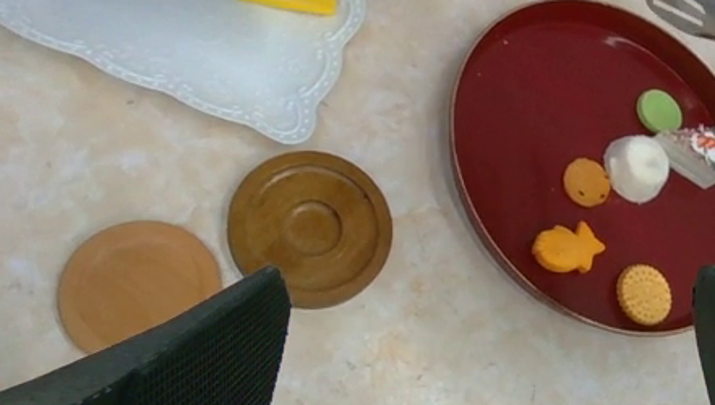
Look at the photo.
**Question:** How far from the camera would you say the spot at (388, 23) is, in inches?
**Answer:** around 22.5 in

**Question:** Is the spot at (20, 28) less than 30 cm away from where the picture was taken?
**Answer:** no

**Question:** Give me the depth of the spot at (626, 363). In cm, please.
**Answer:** around 51.3 cm

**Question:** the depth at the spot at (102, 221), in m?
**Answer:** around 0.469 m

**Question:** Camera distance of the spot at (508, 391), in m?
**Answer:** around 0.486 m

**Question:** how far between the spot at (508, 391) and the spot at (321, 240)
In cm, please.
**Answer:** around 16.8 cm

